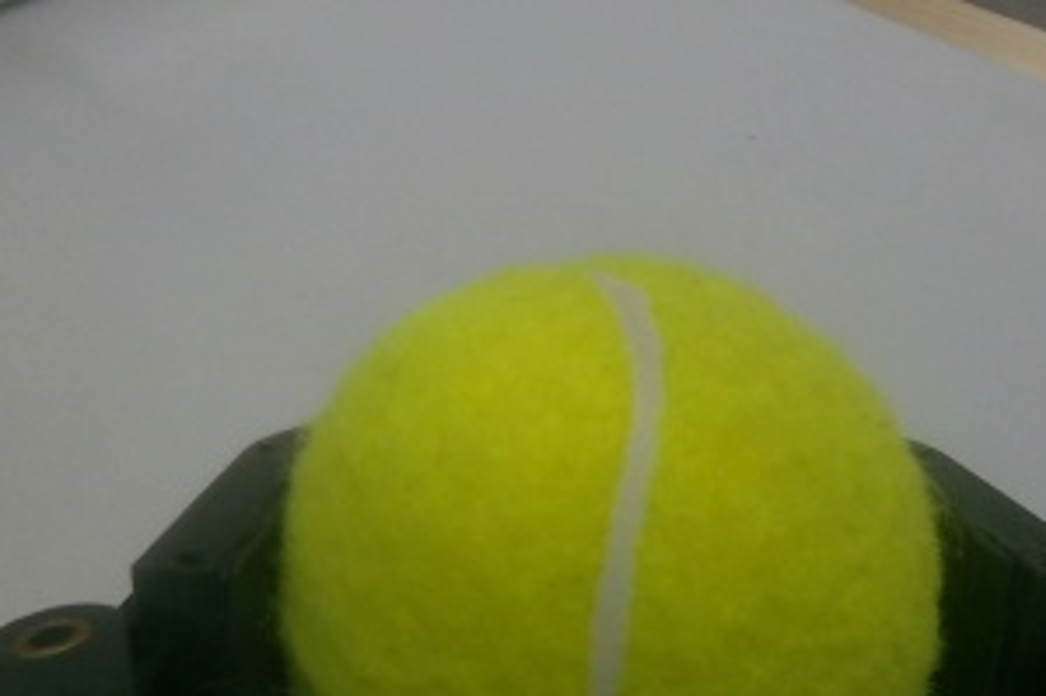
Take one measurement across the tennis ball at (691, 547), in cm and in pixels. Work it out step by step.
Physical size ~ 6.1 cm
Edge pixels: (285, 547), (935, 547)
Size in the image = 935 - 285 = 650 px
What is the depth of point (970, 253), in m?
0.254
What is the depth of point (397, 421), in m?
0.067
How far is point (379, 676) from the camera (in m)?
0.063
